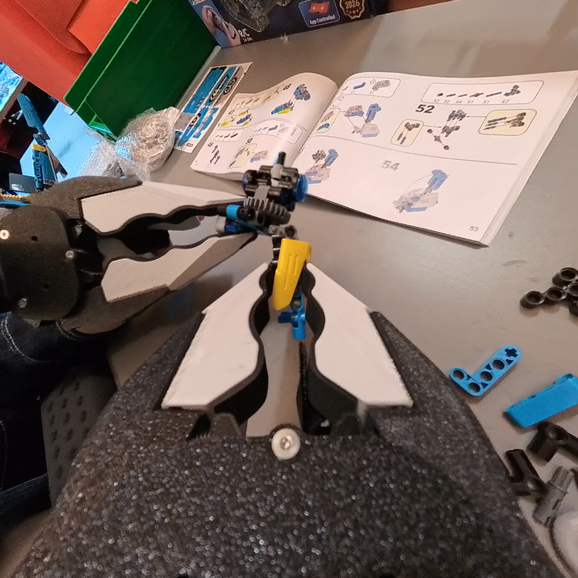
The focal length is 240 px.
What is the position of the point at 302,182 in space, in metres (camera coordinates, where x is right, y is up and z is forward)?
(0.008, 0.065, 0.147)

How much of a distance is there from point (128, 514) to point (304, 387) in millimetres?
131

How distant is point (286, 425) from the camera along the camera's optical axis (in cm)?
16.1

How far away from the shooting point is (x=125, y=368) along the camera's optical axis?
277mm

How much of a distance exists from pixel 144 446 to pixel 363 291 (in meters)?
0.149

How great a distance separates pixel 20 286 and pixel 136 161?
1.005ft

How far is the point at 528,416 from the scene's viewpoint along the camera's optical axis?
0.108m

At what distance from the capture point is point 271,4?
0.313 metres

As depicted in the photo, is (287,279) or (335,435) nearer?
(335,435)

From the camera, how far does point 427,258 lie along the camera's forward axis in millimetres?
159

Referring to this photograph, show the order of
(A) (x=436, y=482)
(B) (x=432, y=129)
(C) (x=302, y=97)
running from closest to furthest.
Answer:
(A) (x=436, y=482), (B) (x=432, y=129), (C) (x=302, y=97)

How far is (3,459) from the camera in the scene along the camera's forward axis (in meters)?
0.266

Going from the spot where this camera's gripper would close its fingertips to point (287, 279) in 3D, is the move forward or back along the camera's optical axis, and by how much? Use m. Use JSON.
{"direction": "back", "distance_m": 0.024}

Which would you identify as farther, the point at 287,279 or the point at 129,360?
the point at 129,360

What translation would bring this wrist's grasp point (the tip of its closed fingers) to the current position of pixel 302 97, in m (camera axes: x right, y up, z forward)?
(0.015, 0.182, 0.097)

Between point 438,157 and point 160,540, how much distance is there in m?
0.232

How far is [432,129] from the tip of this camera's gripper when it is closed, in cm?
15.6

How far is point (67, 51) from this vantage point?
0.491 meters

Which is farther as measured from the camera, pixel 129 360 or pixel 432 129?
pixel 129 360

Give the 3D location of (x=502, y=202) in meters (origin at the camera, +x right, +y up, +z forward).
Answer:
(0.129, 0.052, 0.147)

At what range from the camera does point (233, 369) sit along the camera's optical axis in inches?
2.83

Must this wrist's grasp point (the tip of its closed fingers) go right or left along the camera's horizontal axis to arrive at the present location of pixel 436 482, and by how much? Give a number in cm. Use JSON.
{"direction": "right", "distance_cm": 2.9}

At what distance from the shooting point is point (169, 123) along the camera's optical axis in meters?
0.362

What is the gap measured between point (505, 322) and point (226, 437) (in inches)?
5.91

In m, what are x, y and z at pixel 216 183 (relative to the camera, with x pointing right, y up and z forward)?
(-0.092, 0.135, 0.310)

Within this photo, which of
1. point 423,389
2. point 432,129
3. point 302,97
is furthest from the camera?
point 302,97

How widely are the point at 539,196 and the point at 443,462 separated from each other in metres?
0.169
